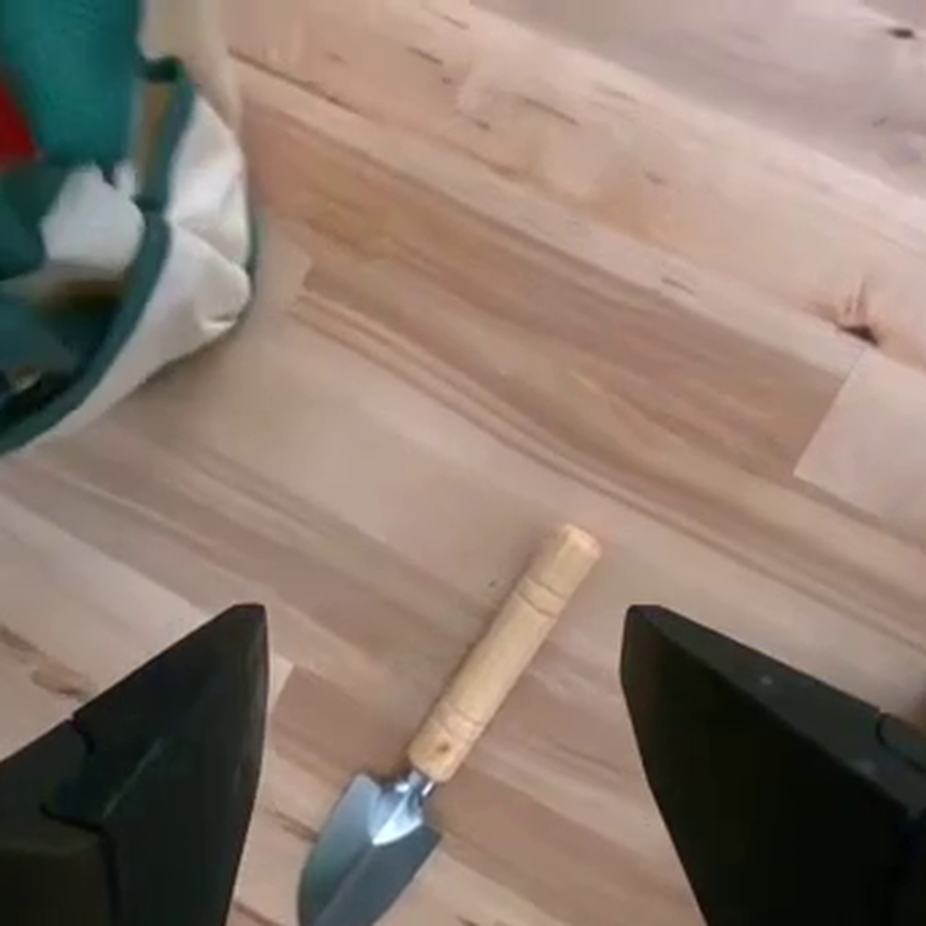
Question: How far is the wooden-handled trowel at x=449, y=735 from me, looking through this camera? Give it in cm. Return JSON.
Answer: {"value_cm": 27.6}

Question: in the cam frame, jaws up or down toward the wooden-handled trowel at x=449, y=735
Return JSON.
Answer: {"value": "down"}

